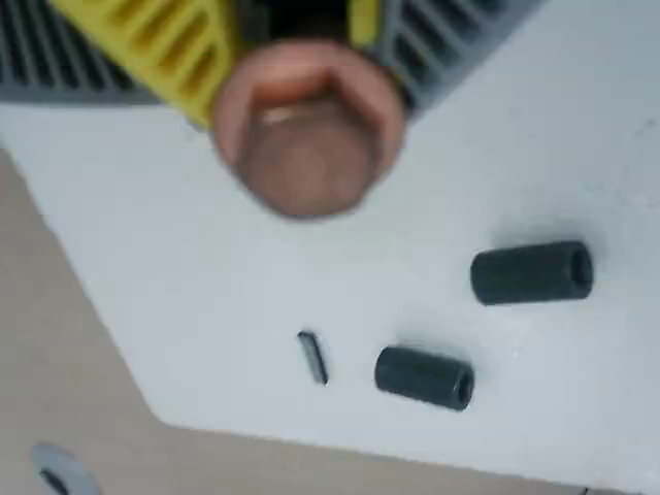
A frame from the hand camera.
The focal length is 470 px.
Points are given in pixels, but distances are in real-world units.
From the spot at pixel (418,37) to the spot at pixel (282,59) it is 22 mm.
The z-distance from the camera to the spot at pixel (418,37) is 74 mm.
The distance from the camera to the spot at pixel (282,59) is 72 mm.
